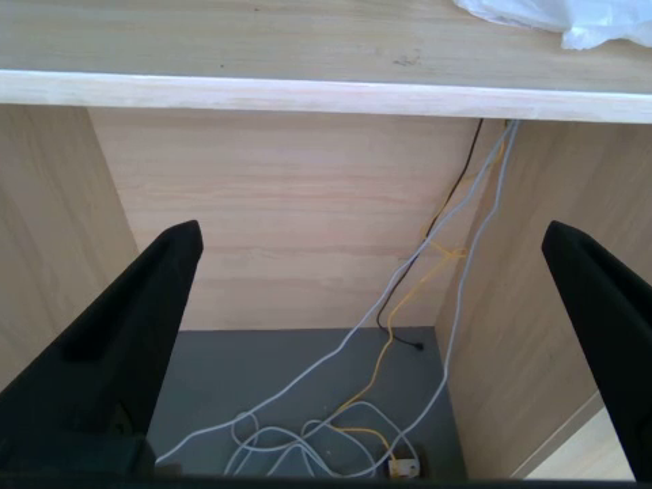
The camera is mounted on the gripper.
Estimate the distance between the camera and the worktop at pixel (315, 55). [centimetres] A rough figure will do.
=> 27
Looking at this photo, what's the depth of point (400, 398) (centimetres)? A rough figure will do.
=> 110
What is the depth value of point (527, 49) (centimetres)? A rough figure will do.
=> 29
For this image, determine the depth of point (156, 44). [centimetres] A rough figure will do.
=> 27
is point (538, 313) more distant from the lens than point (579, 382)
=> Yep.
